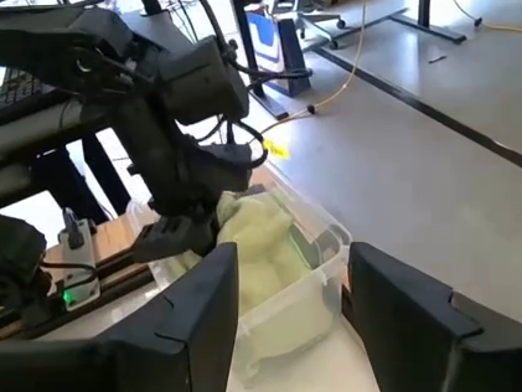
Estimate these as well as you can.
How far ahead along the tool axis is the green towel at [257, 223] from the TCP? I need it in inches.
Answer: 12.0 inches.
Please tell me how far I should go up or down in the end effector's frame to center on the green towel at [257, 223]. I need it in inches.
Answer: Down: 5.3 inches.
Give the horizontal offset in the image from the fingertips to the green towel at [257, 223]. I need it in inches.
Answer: Left: 0.5 inches.
